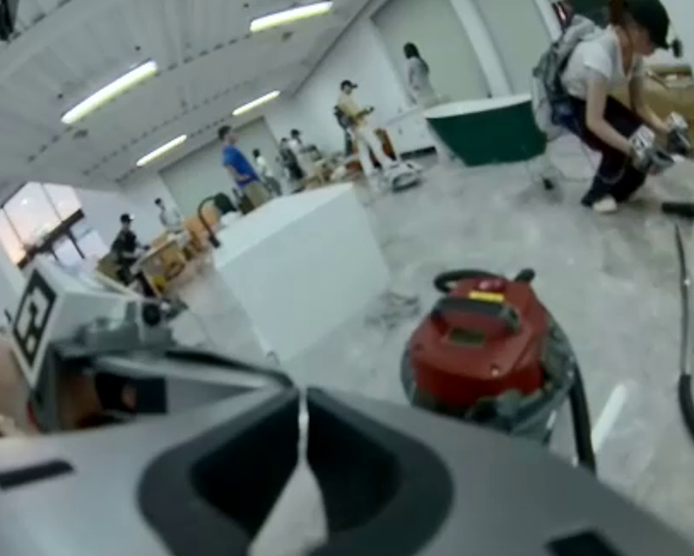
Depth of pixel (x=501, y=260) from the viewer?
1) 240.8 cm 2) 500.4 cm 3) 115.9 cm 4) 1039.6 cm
3

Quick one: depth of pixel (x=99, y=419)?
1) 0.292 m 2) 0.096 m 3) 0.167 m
2

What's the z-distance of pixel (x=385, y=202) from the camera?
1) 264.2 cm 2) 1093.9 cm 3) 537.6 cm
1

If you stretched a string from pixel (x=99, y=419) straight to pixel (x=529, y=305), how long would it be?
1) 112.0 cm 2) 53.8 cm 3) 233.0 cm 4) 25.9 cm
2

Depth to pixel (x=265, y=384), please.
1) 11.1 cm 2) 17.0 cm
1

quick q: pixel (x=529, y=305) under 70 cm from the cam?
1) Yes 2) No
1

